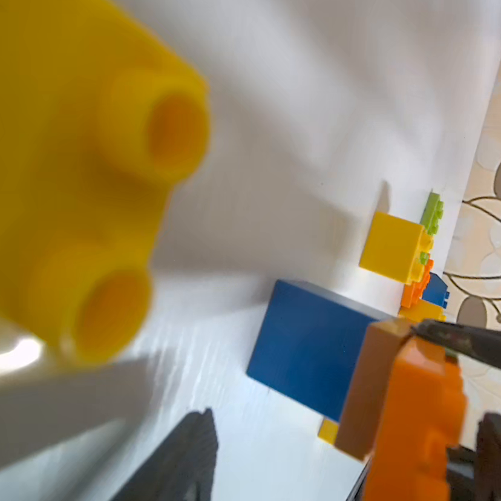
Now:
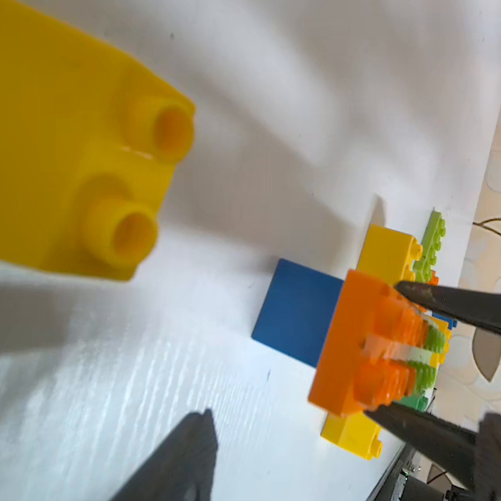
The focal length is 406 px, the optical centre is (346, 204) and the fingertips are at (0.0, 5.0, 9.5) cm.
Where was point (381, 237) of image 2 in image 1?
[387, 227]
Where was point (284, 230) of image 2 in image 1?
[283, 236]
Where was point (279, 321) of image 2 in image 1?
[278, 365]
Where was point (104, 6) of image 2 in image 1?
out of view
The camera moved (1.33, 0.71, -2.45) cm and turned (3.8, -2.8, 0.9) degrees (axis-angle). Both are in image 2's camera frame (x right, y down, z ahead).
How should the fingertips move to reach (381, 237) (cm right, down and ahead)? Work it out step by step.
Same point in image 1: (387, 227)
Lens distortion: small
Corrected for the turn = (387, 227) rotated by (-3.8, 2.8, -0.9) degrees = (408, 254)
Disparity in x = 408 − 381 = 27 px
Pixels from centre = 408 − 346 = 62 px
Depth = (focal length × move right − pixels from centre × move ahead) / disparity = (406 × 1.33 − 62 × (-2.45)) / 27 = (539.98 − (-151.9)) / 27 = 691.88 / 27 = 25.6 cm
Right of the camera ≈ 2.2 cm
Down from the camera ≈ 1.9 cm
Offset = (right, down, depth) − fingertips = (2.2, 1.9, 25.6) − (0.0, 5.0, 9.5) = (2.2, -3.1, 16.1) cm
Would the fingertips close on that exact spot? no
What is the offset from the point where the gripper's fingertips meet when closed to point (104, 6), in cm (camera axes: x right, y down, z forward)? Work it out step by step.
Same point in image 1: out of view, so can't triangulate
Depth ≈ 8.2 cm
Right of the camera ≈ -4.9 cm
Down from the camera ≈ -3.7 cm
Offset = (right, down, depth) − fingertips = (-4.9, -3.7, 8.2) − (0.0, 5.0, 9.5) = (-4.9, -8.7, -1.3) cm
Would the fingertips close on that exact spot? no
